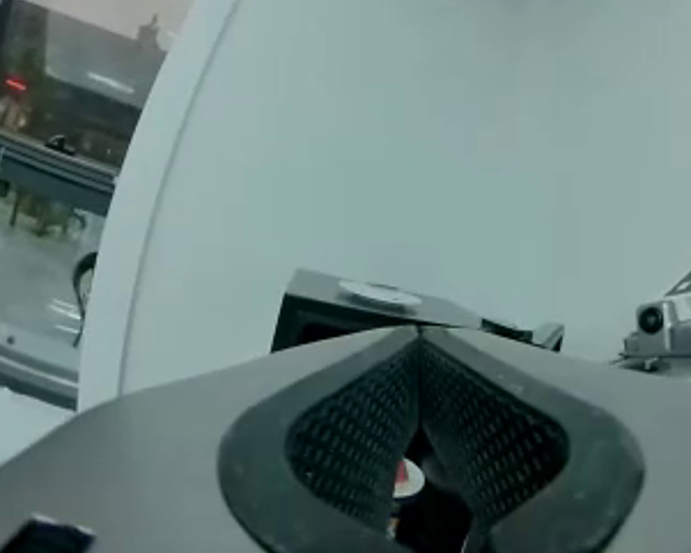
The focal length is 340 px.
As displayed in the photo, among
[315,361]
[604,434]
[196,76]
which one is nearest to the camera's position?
[604,434]

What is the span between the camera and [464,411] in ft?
0.316

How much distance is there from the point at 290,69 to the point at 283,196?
31.1 centimetres

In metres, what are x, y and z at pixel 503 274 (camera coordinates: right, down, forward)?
(0.478, 0.011, 1.007)

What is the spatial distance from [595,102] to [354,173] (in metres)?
0.712

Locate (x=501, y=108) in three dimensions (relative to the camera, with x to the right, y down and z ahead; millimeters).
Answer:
(505, -526, 948)

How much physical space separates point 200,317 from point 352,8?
0.874 m

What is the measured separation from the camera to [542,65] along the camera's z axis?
0.854m

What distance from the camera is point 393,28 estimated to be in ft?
2.593

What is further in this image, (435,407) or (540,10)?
(540,10)

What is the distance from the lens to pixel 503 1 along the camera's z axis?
2.886 feet

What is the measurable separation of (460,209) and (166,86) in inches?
32.71

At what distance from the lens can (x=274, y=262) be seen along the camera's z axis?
2.736 ft

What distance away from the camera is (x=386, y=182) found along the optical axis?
0.877m

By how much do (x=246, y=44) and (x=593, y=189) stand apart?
0.961 meters

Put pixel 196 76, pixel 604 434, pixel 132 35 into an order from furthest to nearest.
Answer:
pixel 132 35 → pixel 196 76 → pixel 604 434

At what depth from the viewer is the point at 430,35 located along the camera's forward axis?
2.713 feet

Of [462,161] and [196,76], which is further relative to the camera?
[462,161]

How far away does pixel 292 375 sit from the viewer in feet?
0.303

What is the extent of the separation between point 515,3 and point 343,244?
1097 mm

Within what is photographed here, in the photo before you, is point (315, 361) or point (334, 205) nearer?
point (315, 361)

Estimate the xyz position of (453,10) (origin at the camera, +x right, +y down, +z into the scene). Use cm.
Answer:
(32.5, -82.8, 83.2)

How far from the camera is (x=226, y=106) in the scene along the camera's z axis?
720 mm
